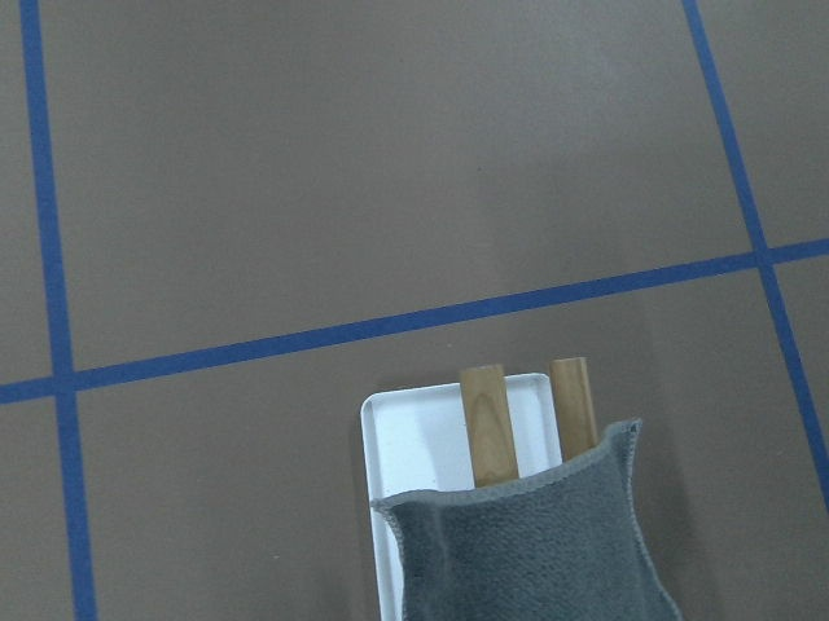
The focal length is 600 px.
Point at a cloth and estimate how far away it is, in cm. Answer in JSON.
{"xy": [545, 546], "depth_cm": 17.9}
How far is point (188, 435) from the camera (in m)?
0.30
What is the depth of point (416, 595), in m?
0.22
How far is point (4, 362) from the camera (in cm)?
30.0
